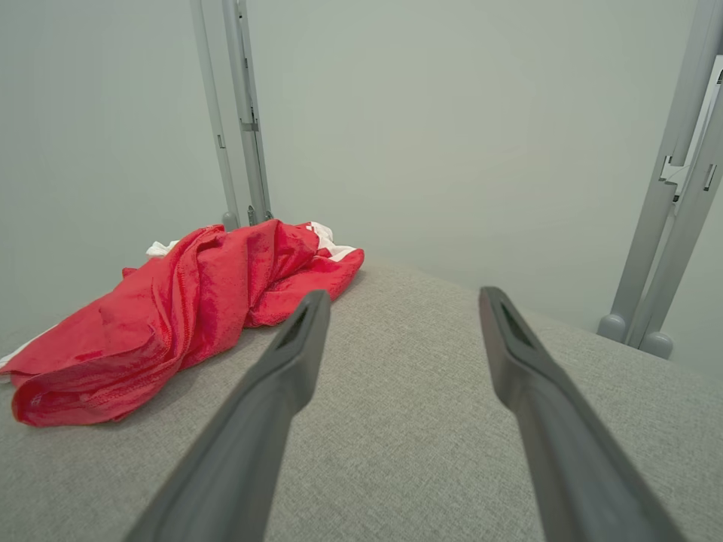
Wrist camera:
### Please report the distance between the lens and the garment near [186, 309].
about 12.4 inches

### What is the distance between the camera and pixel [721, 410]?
about 9.9 inches

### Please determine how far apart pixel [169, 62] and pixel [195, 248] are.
about 30.9 inches

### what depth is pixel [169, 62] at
about 35.2 inches

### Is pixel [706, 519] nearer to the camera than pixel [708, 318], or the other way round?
pixel [706, 519]

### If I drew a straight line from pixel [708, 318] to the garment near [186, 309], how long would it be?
about 26.7 inches

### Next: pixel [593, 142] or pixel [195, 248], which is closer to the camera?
pixel [195, 248]

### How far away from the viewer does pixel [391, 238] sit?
about 35.2 inches

